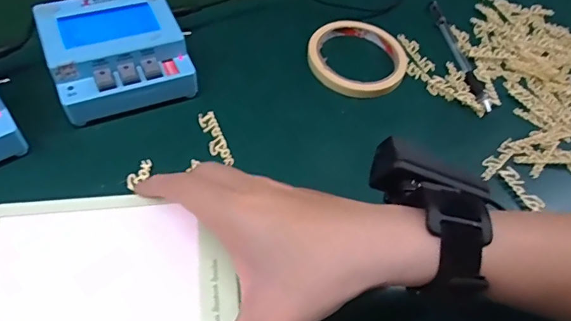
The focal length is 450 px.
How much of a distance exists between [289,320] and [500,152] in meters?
0.269

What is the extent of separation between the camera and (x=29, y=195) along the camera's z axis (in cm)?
33.9

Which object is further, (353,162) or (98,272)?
(353,162)

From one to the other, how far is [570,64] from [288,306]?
42.4 cm

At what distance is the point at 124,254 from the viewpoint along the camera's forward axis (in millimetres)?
260

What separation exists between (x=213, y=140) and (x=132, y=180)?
6.9 centimetres

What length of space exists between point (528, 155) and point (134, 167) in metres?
0.329

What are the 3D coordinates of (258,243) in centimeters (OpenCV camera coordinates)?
(-1.3, 4.2, 22.4)

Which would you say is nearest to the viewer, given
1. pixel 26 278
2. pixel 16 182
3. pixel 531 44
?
pixel 26 278

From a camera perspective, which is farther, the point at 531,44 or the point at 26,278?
the point at 531,44

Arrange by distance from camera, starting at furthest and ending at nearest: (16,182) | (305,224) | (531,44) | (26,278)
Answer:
(531,44)
(16,182)
(26,278)
(305,224)

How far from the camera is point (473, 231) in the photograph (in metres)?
0.215

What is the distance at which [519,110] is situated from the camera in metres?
0.413

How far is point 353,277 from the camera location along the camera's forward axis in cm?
20.9

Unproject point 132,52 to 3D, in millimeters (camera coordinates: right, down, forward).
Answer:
(-119, -84, 358)

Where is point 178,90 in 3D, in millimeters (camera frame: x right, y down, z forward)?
(-87, -58, 374)

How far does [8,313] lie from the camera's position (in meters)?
0.234

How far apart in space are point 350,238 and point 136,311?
12.3 cm

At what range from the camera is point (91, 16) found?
37.4 cm

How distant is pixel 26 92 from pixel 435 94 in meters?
0.352

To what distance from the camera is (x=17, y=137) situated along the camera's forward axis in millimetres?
327

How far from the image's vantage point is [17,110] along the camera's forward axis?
0.365 metres

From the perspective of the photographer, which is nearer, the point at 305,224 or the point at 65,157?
the point at 305,224
